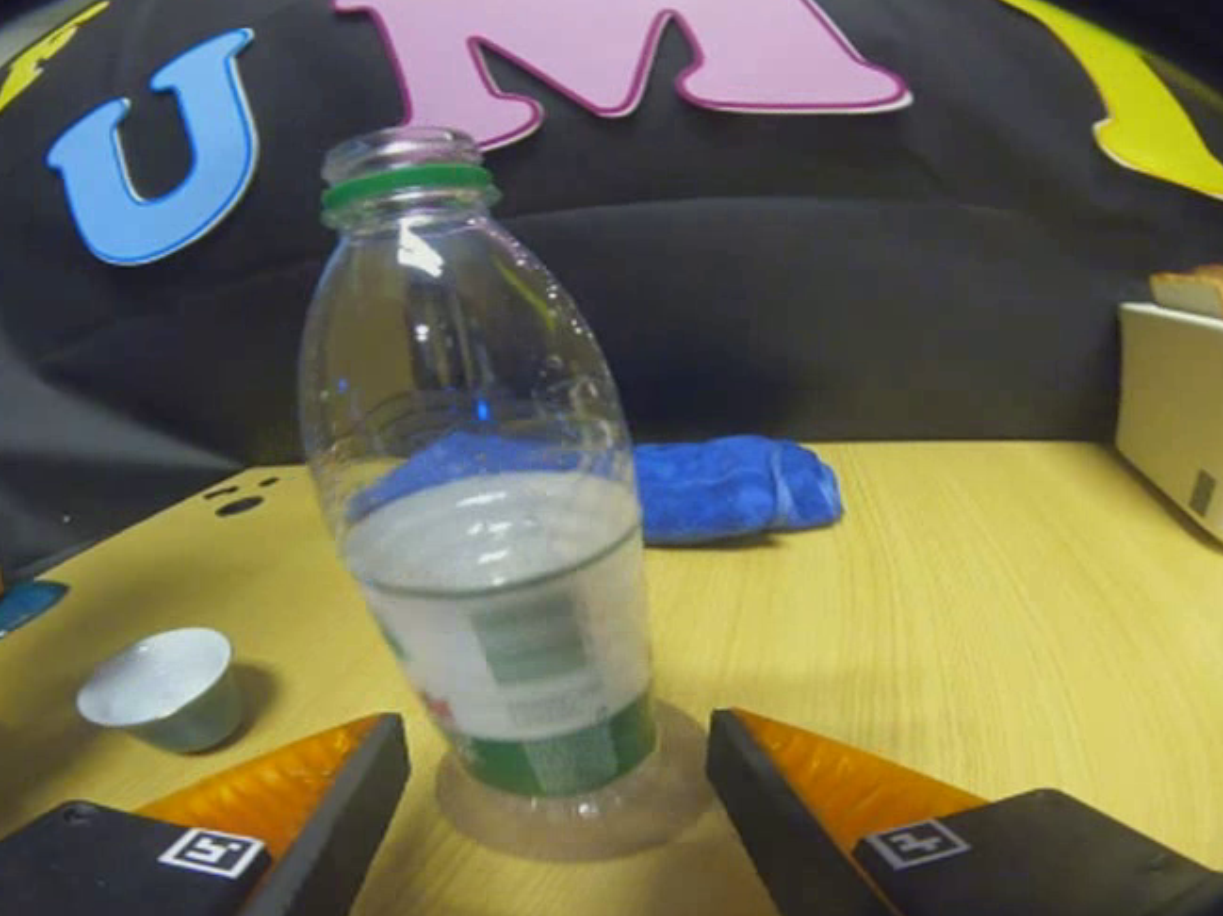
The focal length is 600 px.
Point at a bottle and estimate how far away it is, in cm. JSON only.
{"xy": [458, 408], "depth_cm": 10.0}
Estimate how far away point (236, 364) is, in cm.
53.2
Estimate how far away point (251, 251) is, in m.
0.458
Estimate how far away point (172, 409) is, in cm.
54.3
